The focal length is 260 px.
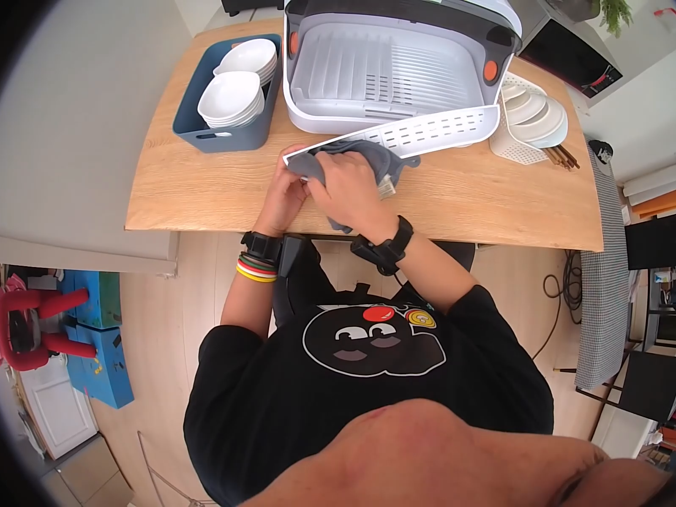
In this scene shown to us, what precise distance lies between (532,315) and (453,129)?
1468 mm

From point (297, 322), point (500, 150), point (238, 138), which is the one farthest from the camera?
point (500, 150)

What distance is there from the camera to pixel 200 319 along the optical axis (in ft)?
4.054

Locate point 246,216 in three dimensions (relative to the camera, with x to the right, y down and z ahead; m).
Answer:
(-0.160, -0.063, 0.429)

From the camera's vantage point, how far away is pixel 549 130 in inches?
12.65

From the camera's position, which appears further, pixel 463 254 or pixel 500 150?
pixel 463 254

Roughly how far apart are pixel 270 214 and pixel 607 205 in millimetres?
1603

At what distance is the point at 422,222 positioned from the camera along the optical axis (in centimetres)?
42.2

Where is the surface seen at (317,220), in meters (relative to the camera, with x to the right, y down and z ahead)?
(-0.036, -0.056, 0.433)

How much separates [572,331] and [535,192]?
1.605 meters

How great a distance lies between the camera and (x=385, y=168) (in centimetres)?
35.1

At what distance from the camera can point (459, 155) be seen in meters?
0.439

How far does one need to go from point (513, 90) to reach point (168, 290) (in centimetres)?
166.6

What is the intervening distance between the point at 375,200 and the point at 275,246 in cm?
16.7

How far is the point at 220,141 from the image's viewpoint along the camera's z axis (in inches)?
14.71

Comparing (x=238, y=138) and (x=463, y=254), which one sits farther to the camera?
(x=463, y=254)

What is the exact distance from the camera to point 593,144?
0.874 meters

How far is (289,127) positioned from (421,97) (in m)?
0.263

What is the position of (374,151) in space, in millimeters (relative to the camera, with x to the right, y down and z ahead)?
(50, -147, 351)

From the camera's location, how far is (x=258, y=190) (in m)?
0.428

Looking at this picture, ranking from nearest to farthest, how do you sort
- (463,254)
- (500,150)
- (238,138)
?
(238,138), (500,150), (463,254)

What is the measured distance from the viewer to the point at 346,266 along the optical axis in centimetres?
121.5

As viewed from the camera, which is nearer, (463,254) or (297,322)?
(297,322)
